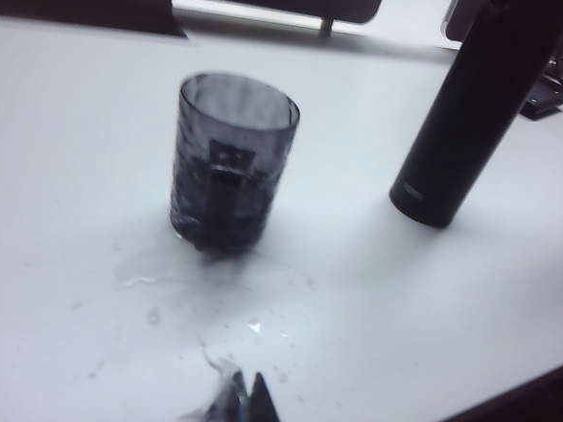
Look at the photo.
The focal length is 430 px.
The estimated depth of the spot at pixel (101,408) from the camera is 205 millimeters.
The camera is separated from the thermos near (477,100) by 338 millimeters.
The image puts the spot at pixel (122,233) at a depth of 297 millimeters.
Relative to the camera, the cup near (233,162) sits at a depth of 258 millimeters.
